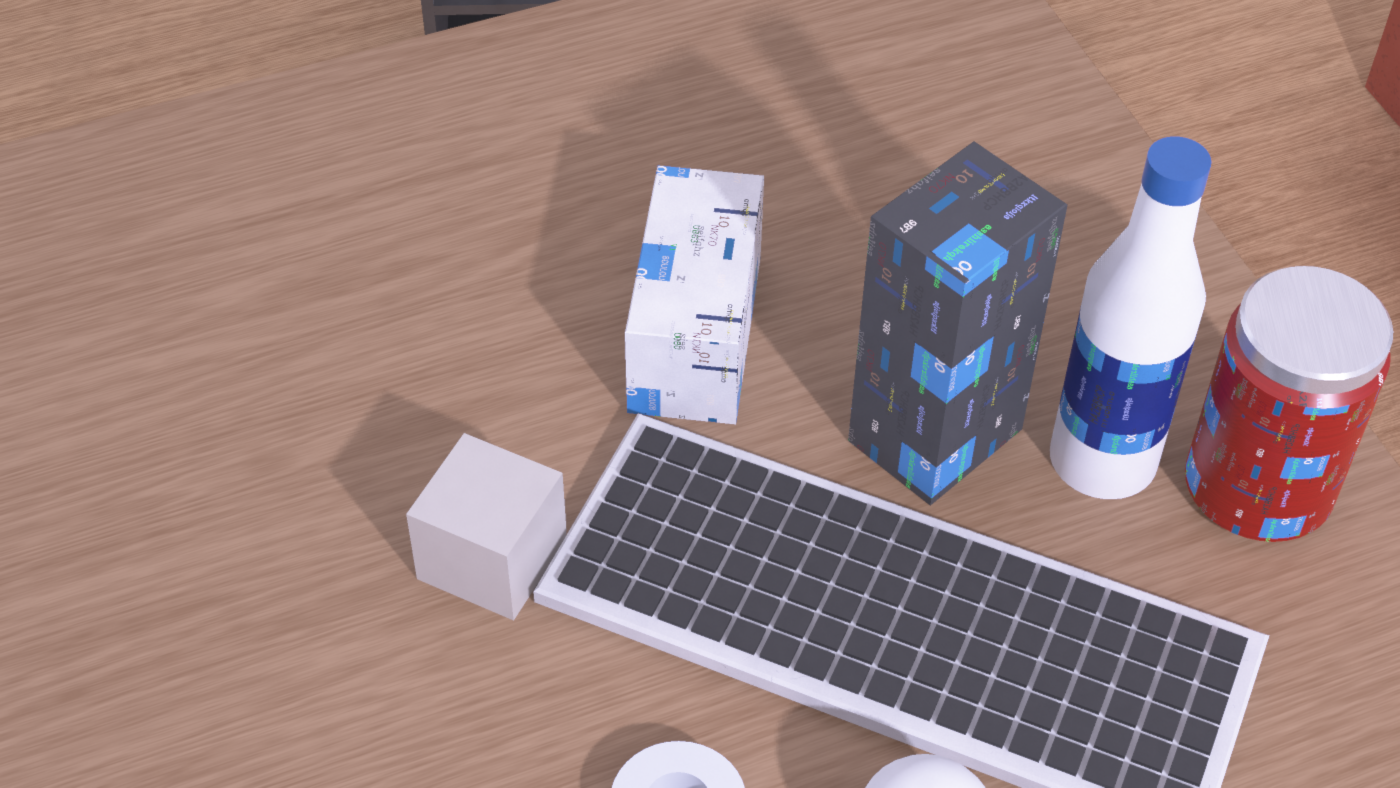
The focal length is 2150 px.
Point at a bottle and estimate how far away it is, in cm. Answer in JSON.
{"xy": [1135, 333], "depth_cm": 107.3}
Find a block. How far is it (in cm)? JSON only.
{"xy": [488, 525], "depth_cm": 109.2}
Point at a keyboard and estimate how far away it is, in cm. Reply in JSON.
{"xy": [901, 620], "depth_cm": 110.8}
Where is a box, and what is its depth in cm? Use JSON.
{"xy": [952, 319], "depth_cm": 105.8}
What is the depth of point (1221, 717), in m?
1.073
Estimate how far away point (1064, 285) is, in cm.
127.7
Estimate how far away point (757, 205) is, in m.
1.218
